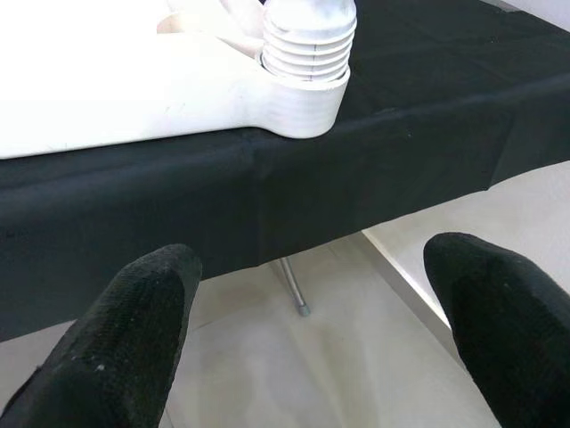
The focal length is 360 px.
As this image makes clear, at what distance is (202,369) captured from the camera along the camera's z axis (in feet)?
2.828

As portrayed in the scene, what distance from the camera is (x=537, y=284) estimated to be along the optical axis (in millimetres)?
68

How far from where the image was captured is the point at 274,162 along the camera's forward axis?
259 mm

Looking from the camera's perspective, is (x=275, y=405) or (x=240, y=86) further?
(x=275, y=405)

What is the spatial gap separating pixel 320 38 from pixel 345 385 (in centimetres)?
83.9

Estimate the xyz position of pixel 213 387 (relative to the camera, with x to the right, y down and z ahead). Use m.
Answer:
(-0.173, 0.410, 0.839)

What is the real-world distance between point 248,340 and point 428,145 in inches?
29.43

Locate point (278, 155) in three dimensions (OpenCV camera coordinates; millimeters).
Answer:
(-6, -40, 258)

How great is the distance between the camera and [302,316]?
0.980 metres

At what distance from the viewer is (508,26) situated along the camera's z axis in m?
0.482

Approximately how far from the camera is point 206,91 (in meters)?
0.242

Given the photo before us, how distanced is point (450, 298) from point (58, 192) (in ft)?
0.707

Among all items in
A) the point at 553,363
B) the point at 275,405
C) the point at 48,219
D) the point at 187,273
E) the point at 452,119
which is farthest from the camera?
the point at 275,405

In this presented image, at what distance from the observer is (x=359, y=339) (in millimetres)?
948

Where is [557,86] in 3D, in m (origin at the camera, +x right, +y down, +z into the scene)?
(0.281, -0.131, 0.374)

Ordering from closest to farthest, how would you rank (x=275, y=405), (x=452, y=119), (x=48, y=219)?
(x=48, y=219)
(x=452, y=119)
(x=275, y=405)

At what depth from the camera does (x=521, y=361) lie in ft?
0.213

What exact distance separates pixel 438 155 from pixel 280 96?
16.9 cm

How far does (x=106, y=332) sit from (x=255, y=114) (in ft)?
0.708

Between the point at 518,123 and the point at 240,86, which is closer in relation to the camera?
the point at 240,86

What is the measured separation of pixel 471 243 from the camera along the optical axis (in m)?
0.089

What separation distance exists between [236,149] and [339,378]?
2.608 feet

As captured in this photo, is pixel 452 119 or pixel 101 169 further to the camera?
pixel 452 119
